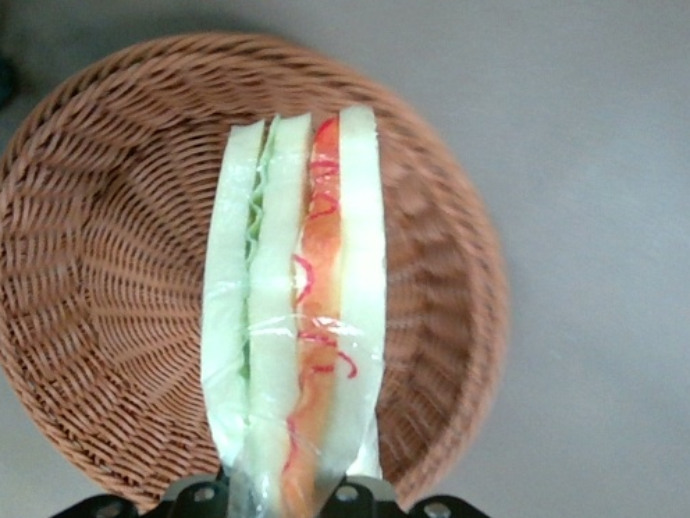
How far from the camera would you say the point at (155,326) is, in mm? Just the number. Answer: 340
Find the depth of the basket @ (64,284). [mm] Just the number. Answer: 334
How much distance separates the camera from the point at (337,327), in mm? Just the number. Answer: 130
